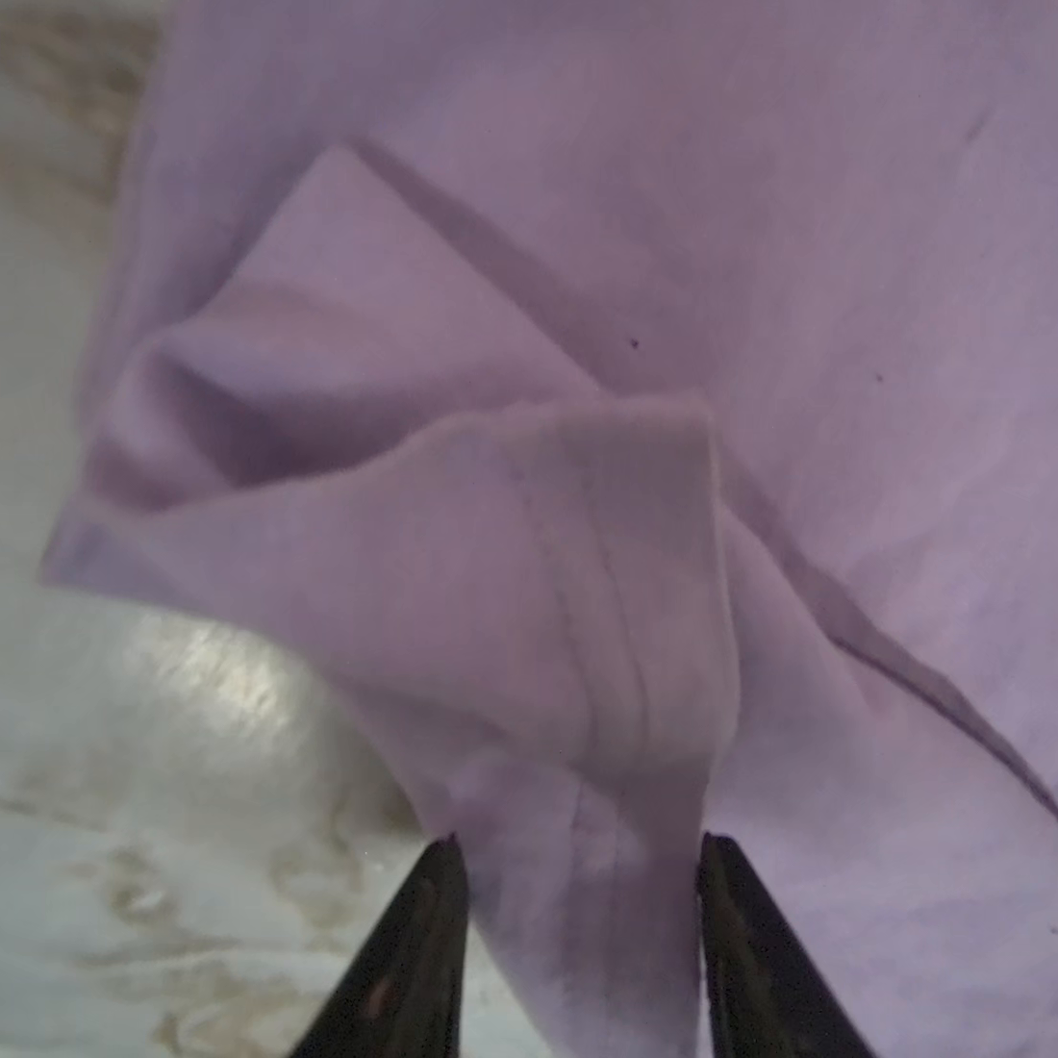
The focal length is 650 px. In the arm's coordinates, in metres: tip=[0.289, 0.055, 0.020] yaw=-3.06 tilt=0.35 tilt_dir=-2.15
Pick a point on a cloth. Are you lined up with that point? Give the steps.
Cloth: pixel (763, 312)
Where the gripper would land: (561, 820)
Offset right in the image ≈ 0.030 m
Offset up in the image ≈ 0.077 m
Image right, in the arm's axes = (cos(yaw), sin(yaw)) = (cos(-3.06), sin(-3.06)) = (-0.997, -0.082)
Image up, in the arm's axes = (-sin(yaw), cos(yaw)) = (0.082, -0.997)
Move = offset right · image right + offset up · image up = 0.030 · (-0.997, -0.082) + 0.077 · (0.082, -0.997) = (-0.024, -0.079) m
New position = tip + move = (0.289, 0.055) + (-0.024, -0.079) = (0.265, -0.024) m
Length of the move = √((-0.024)² + (-0.079)²) = 0.083 m
Lined up (within 0.02 m)? 0.083 ≥ 0.02, so no
